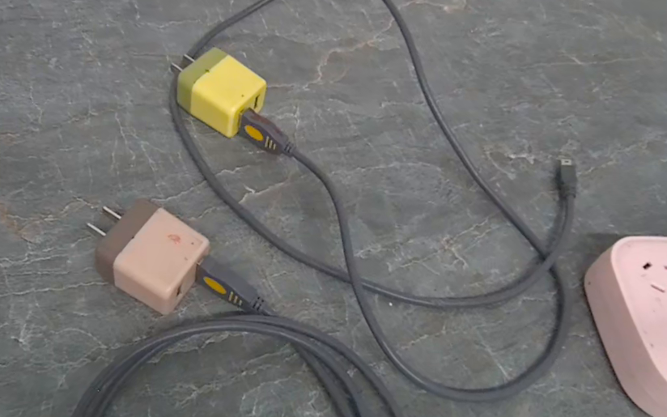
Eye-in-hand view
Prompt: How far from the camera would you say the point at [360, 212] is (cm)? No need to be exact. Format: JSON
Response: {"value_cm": 35}

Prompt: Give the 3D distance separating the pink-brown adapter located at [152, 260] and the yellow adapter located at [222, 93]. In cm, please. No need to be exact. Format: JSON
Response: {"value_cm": 12}

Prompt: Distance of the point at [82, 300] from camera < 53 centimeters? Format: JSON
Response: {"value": true}

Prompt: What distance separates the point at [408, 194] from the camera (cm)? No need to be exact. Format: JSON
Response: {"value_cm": 36}

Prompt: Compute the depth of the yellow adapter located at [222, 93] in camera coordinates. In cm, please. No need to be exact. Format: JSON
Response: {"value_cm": 34}

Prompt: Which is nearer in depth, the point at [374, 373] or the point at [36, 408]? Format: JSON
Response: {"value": "point at [36, 408]"}

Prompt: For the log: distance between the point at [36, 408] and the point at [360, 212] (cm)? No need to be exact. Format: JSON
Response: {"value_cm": 21}

